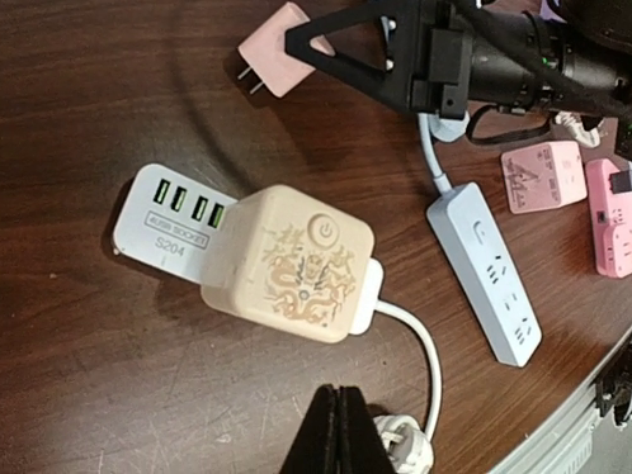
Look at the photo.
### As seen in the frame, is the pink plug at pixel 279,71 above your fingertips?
yes

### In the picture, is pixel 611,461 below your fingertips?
yes

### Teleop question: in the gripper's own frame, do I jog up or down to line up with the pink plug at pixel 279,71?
up

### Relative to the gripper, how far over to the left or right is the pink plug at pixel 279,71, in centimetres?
4 centimetres to the left

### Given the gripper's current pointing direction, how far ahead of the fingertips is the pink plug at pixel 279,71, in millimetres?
195 millimetres

